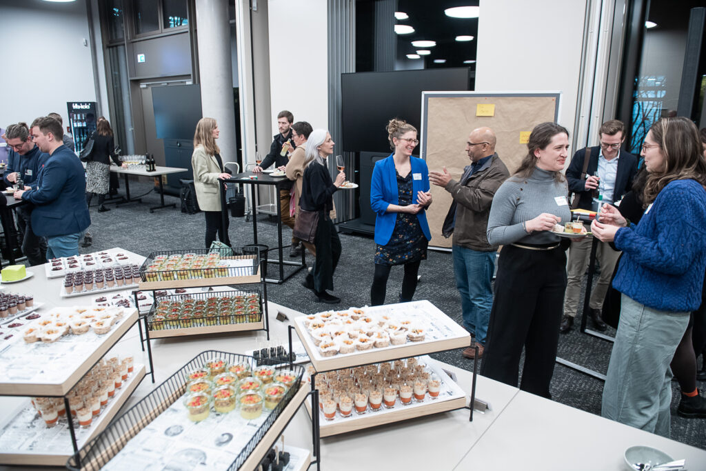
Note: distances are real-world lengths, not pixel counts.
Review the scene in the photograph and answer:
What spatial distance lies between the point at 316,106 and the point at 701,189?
505 centimetres

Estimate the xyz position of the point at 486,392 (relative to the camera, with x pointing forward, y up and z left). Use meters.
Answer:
(1.62, -0.56, -0.48)

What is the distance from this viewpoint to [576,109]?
4.24m

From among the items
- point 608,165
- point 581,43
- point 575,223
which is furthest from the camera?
point 581,43

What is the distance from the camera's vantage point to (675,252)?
1.60m

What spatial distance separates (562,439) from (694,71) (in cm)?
251

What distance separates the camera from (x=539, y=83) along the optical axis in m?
4.38

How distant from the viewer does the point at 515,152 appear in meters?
4.42

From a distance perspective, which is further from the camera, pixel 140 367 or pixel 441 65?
pixel 441 65

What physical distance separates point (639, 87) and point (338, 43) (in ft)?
11.5

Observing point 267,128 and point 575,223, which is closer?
point 575,223

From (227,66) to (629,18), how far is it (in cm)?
554

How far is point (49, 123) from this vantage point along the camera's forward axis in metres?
3.20

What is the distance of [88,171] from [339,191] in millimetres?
4140

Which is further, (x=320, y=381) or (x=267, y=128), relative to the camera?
(x=267, y=128)

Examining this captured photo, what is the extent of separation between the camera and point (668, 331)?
1.75m

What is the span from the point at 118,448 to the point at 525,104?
423 centimetres

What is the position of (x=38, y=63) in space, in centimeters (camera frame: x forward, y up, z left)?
(908, 344, 630)

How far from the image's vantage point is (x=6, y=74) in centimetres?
870

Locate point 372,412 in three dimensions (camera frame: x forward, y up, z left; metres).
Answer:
(1.42, -0.55, -0.06)

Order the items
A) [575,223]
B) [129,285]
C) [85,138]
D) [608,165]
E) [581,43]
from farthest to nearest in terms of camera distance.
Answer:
[85,138] → [581,43] → [608,165] → [129,285] → [575,223]

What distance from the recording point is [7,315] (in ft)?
7.09

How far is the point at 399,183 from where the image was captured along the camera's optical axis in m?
2.99
